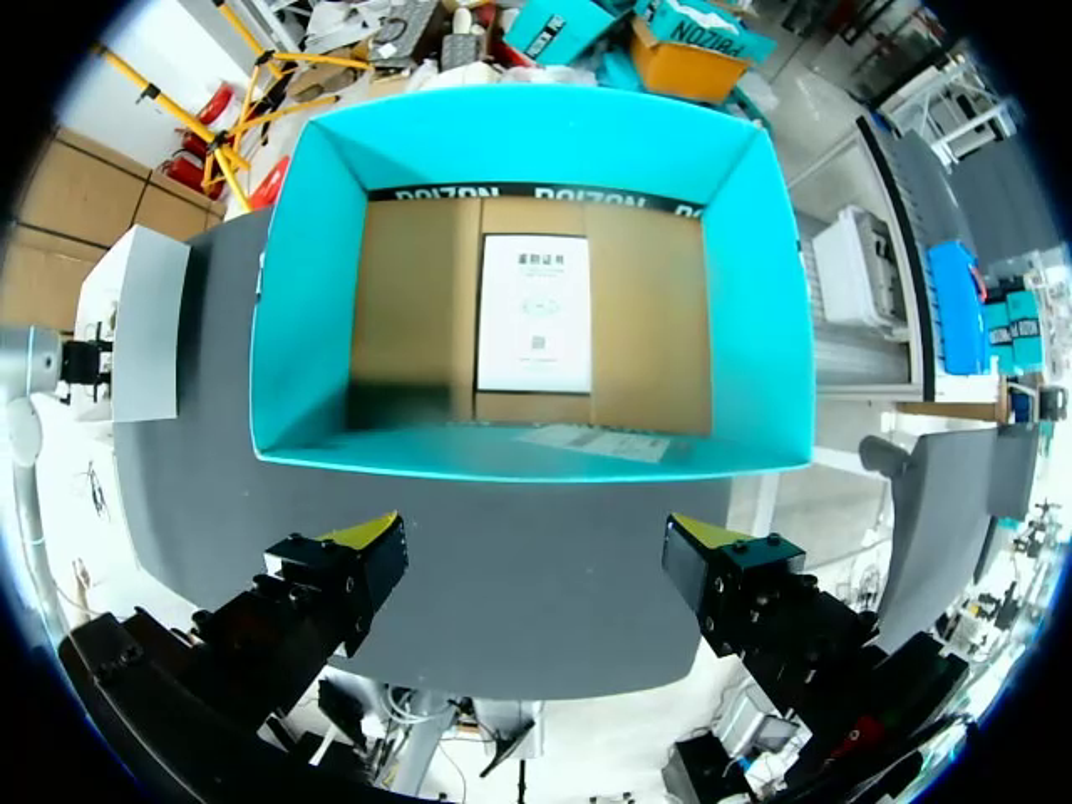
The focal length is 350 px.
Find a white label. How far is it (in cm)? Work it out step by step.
Location: (533, 347)
Endpoints: (479, 314), (590, 314)
Size in the image = 590 - 479 = 111 px
Physical size: about 11.1 cm
Distance from the camera = focal length * physical size / size in the image = 350 * 11.1 / 111 = 35.0 cm
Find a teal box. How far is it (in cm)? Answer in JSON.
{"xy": [371, 149], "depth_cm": 24.8}
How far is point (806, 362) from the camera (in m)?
0.203
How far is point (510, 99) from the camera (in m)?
0.205
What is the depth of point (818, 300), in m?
0.419
